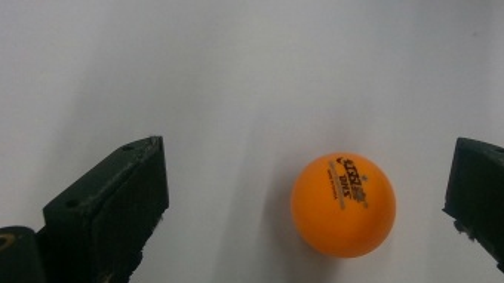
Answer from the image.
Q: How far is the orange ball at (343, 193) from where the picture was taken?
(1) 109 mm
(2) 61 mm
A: 1
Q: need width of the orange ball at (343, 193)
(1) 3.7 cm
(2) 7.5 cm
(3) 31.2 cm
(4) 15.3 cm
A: 1
